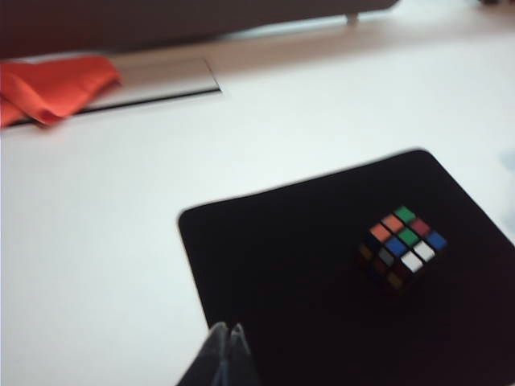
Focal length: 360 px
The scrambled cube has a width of 0.076 metres.
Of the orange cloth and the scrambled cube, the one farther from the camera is the orange cloth.
